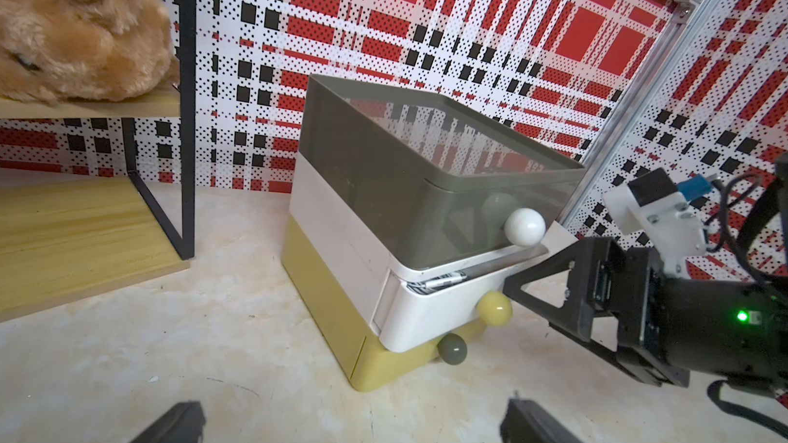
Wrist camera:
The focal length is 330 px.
to get centred horizontally in the frame, the tan plush toy needs to go right.
Sliding the tan plush toy over to the yellow knob located at [494, 305] would move it in the image in this vertical direction: down.
The yellow knob located at [494, 305] sits, compared with the tan plush toy, to the right in the photo.
In the frame, the tan plush toy relative to the white knob located at [523, 227] is on the left.
The vertical direction in the picture that takes the yellow knob located at [494, 305] to the white knob located at [523, 227] is up.
toward the tan plush toy, the camera-relative depth direction for the yellow knob located at [494, 305]: closer
